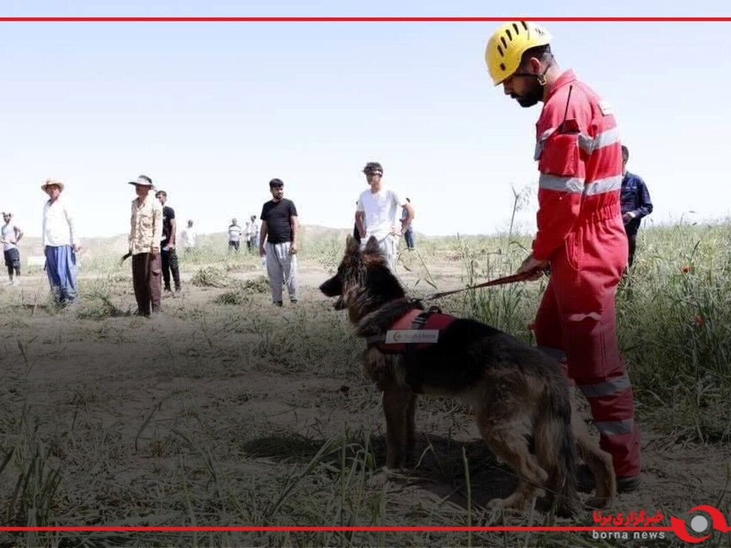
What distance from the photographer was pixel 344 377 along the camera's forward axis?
5.55 metres

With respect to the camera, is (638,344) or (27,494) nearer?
(27,494)

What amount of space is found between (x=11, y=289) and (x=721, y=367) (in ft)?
45.1

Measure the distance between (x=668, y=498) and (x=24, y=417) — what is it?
3.20 metres

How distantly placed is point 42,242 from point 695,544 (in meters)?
9.58

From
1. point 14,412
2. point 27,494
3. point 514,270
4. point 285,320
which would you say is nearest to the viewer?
point 27,494

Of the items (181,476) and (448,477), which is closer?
(181,476)

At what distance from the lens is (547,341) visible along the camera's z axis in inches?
140

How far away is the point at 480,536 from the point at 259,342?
4.16 m

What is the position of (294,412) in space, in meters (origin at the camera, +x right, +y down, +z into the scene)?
(-0.52, 1.02, 4.56)

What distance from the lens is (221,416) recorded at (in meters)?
4.61

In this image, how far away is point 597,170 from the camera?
3010 mm

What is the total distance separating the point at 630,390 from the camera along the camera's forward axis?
3.27 m

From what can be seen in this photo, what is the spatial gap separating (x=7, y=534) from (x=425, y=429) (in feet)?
8.48

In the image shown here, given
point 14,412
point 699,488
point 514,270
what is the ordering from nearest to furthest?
point 699,488
point 14,412
point 514,270

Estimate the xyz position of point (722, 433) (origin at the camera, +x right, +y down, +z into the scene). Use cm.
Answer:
(222, 99, 393)

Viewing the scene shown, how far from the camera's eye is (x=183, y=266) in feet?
52.8

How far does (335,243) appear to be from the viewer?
10069mm

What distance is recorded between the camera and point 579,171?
9.56 ft

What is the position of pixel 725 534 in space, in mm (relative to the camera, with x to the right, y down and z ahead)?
(1477, 1069, 2596)

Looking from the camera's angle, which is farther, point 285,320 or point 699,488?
point 285,320

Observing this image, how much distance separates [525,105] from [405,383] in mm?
1609

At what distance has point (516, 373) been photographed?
2.93m
